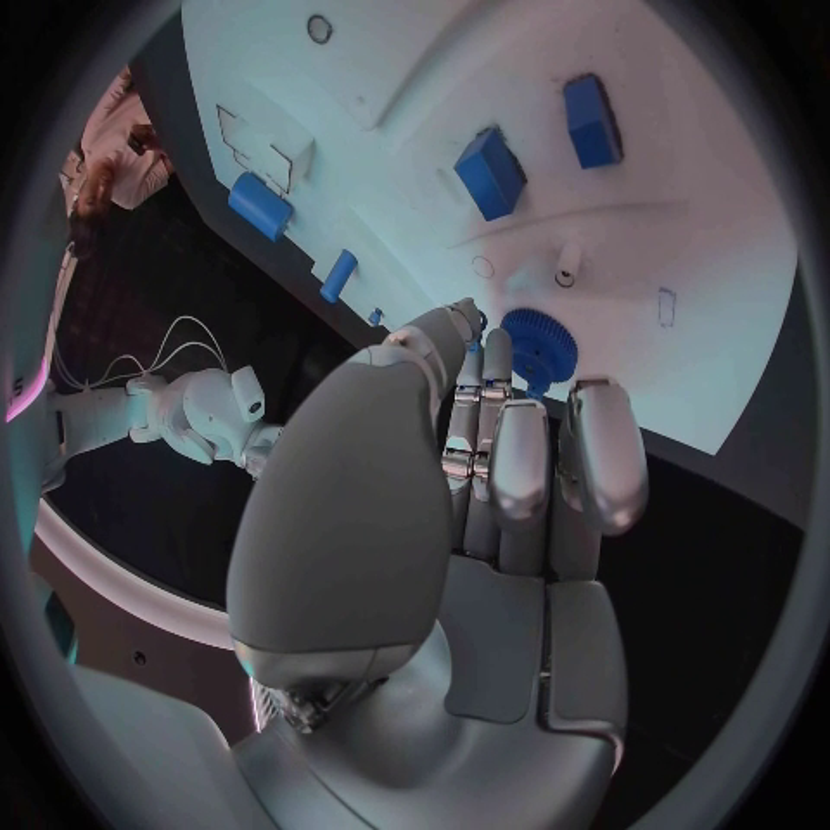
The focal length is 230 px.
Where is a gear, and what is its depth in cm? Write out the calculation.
Location: (538, 346)
Edge pixels: (512, 309), (561, 380)
Span in pixels = sqrt((561 - 512)^2 + (380 - 309)^2) = 86 px
True span: about 5.4 cm
Distance = focal length * true span / span in pixels = 230 * 5.4 / 86 = 14.4 cm
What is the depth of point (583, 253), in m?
0.080
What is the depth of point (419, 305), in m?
0.204
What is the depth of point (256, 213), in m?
0.151
